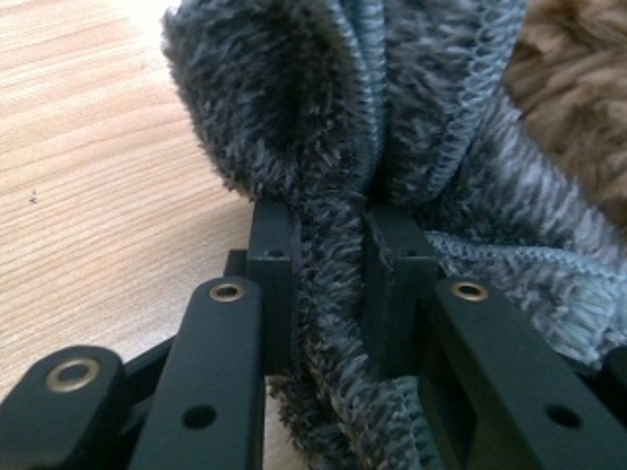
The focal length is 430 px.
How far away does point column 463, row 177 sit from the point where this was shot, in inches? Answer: It's about 4.0 inches away.
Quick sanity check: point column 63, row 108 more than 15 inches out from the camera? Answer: nope
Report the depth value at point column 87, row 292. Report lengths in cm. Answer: It's 14.1 centimetres away.
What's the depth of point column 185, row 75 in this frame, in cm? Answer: I'd estimate 9.3 centimetres.
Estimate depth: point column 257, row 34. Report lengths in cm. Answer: About 8.9 centimetres.
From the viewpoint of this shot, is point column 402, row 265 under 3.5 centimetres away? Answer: nope
